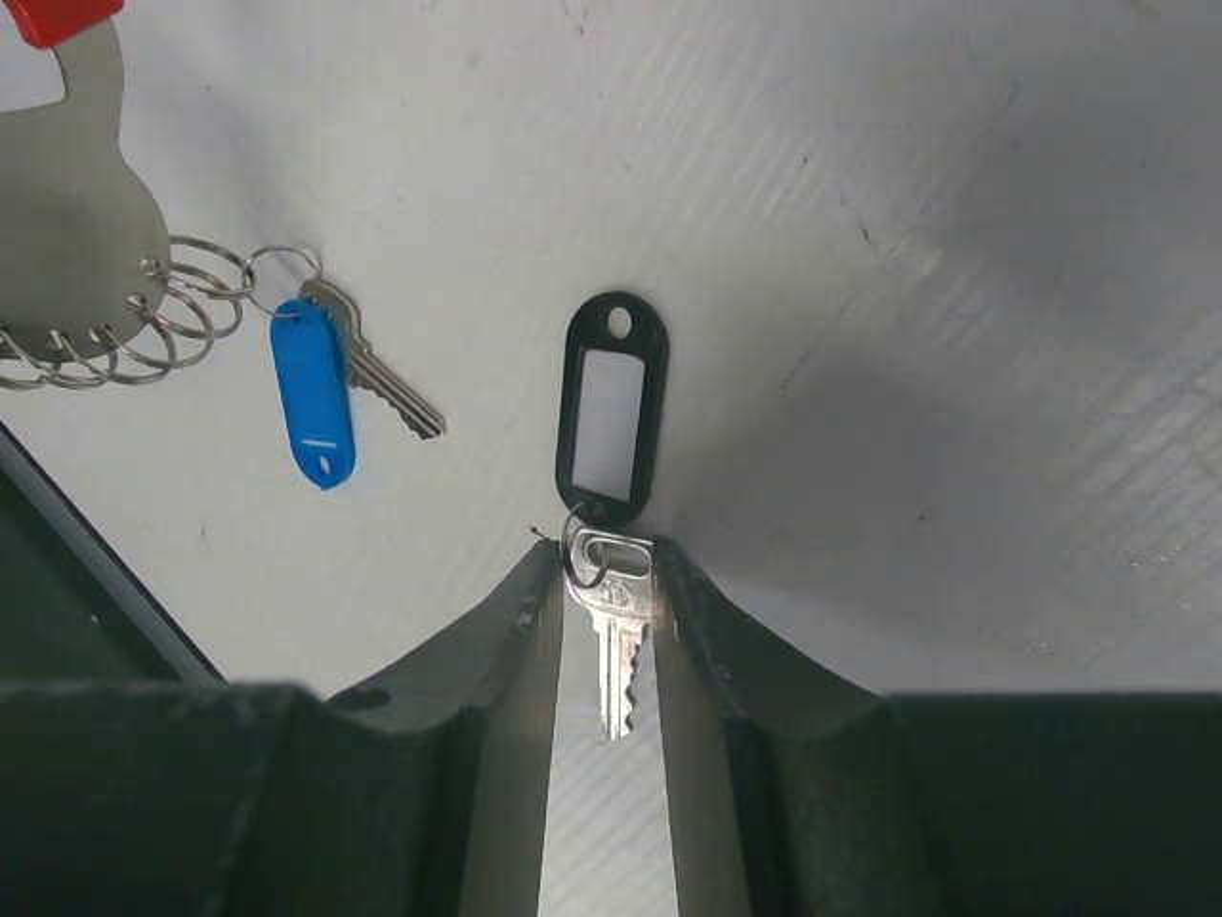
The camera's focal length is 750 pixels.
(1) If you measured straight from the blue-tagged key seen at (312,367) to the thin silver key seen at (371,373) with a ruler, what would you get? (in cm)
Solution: I get 1.7 cm.
